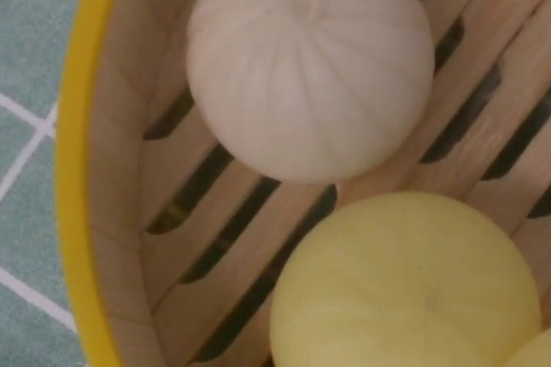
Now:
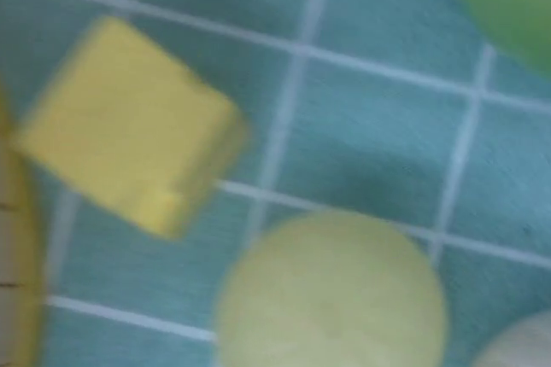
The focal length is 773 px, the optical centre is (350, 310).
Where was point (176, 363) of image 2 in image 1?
out of view
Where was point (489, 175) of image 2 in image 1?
out of view
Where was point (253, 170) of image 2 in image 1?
out of view
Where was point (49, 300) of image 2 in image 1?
out of view
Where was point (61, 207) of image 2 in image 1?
out of view
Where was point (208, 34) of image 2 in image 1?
out of view
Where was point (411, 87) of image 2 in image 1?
out of view
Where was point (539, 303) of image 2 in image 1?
out of view
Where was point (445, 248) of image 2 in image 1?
out of view
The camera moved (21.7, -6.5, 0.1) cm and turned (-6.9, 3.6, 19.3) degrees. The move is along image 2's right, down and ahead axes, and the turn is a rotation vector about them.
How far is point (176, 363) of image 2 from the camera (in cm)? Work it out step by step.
Same point in image 1: out of view, so can't triangulate
Depth: about 20.1 cm
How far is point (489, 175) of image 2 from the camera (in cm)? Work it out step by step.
Same point in image 1: out of view, so can't triangulate
Depth: about 20.2 cm
